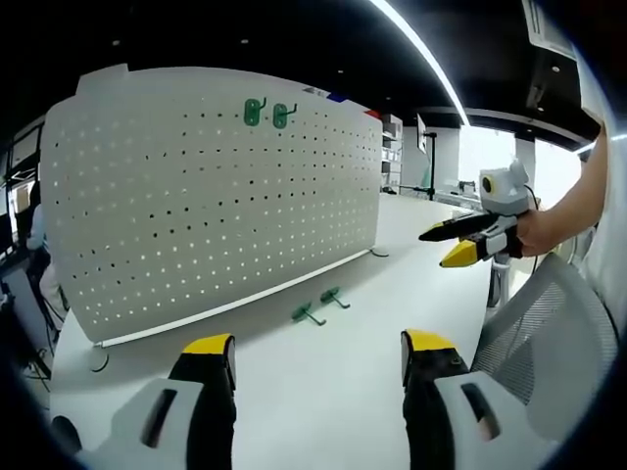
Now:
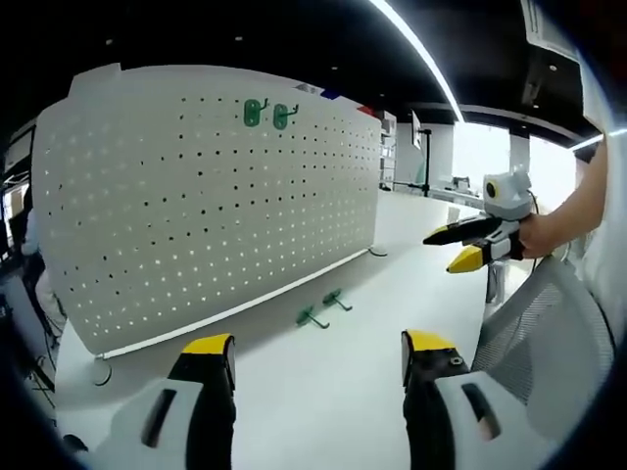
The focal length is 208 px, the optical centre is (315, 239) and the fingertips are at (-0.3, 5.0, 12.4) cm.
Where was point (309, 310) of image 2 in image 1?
[307, 307]
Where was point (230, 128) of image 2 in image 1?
[231, 127]
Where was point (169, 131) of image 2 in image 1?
[173, 129]
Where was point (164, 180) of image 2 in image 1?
[167, 175]
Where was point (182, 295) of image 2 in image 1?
[181, 287]
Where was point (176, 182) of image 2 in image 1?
[179, 177]
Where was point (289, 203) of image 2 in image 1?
[288, 200]
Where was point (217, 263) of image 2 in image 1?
[217, 257]
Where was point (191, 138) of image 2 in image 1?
[194, 135]
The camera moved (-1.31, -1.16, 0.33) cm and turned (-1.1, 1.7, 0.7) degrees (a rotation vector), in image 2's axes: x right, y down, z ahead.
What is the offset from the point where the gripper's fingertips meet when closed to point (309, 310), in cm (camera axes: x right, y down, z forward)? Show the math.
In image 1: (307, 307)
Lens distortion: small
With the camera's turn undone = (307, 307) rotated by (1.1, -1.7, -0.7) degrees = (302, 303)
Shift in x = 302 − 309 = -7 px, too small to triangulate
Depth by eye ≈ 32.6 cm
Right of the camera ≈ -1.0 cm
Down from the camera ≈ 11.6 cm
From the fingertips = (right, down, depth) − fingertips = (-1.0, 11.6, 32.6) − (-0.3, 5.0, 12.4) = (-0.7, 6.6, 20.2) cm
Would closing now pinch that exact spot? no
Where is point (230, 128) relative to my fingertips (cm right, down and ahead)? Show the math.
In image 1: (231, 127)
Lens distortion: too large to triangulate
Depth by eye ≈ 23.8 cm
Right of the camera ≈ -11.7 cm
Down from the camera ≈ -15.2 cm
From the fingertips = (right, down, depth) − fingertips = (-11.7, -15.2, 23.8) − (-0.3, 5.0, 12.4) = (-11.4, -20.2, 11.4) cm
Would closing now pinch that exact spot? no
